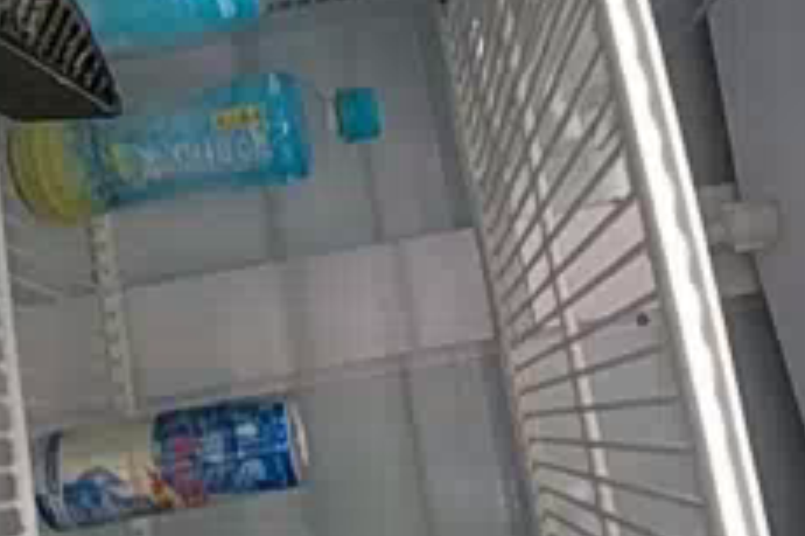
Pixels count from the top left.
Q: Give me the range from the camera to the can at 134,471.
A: About 375 mm.
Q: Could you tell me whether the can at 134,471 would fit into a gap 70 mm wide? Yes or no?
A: Yes.
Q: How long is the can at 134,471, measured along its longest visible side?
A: About 133 mm.
